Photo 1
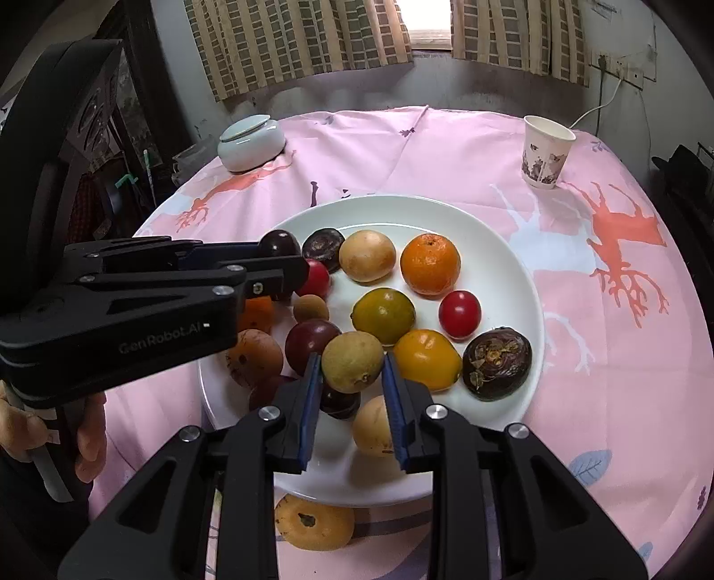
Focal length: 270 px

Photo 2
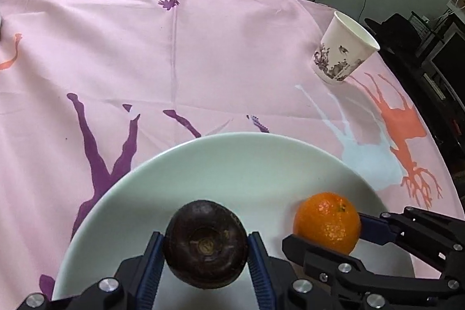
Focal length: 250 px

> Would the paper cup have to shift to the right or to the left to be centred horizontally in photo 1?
left
